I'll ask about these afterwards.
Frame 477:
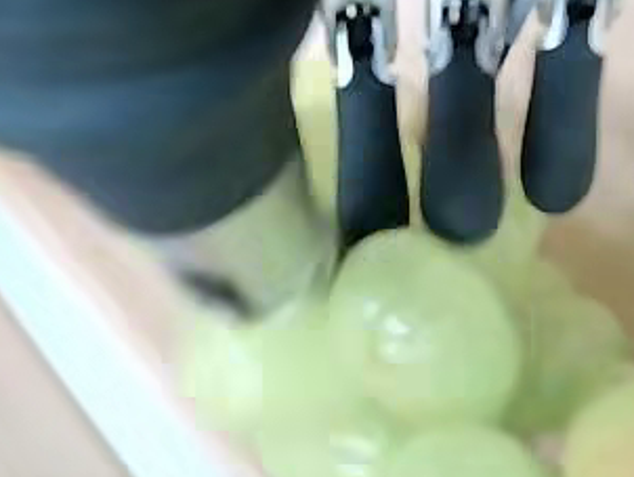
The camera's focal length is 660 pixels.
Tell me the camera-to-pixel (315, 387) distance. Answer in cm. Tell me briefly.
Pixel (315, 387) sits about 11.6 cm away.
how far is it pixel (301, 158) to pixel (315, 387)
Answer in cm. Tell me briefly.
Approximately 4.4 cm.
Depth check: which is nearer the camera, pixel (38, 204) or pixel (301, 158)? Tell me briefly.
I'd say pixel (301, 158).
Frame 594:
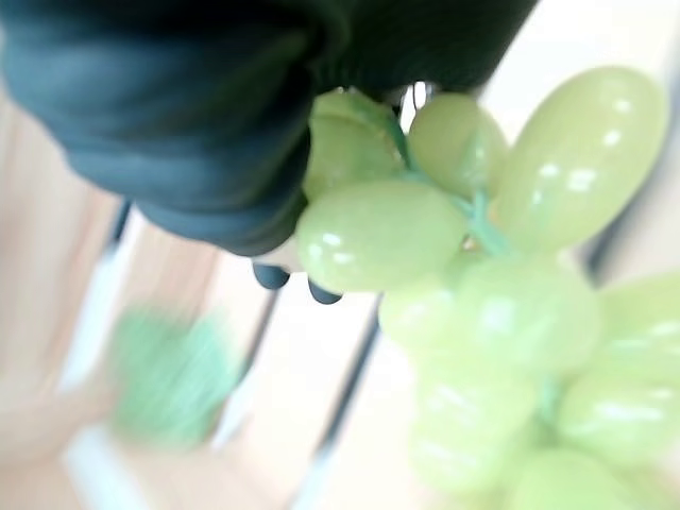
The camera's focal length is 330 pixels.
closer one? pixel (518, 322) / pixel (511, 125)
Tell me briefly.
Pixel (518, 322).
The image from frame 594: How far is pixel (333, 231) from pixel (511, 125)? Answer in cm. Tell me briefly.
I'd say 12.8 cm.
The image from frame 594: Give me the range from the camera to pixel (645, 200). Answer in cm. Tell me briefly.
Its depth is about 12.6 cm.
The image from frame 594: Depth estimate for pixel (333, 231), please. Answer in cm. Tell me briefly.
It's 7.9 cm away.
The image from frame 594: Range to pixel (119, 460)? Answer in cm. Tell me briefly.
Looks like 19.9 cm.
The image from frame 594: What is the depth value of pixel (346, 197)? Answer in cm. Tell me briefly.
8.1 cm.
